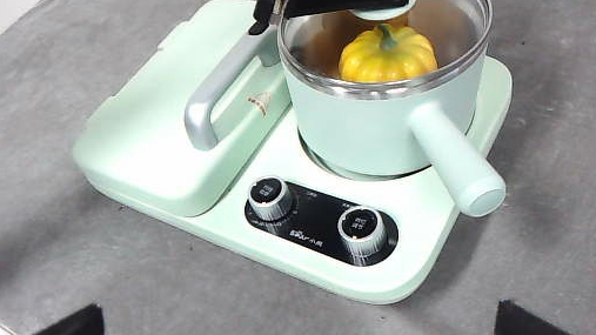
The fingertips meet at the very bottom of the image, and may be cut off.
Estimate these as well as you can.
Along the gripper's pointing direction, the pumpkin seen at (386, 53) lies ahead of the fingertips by 33.1 centimeters.
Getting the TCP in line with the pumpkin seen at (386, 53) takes 7.0 centimeters to the right and 2.3 centimeters up.
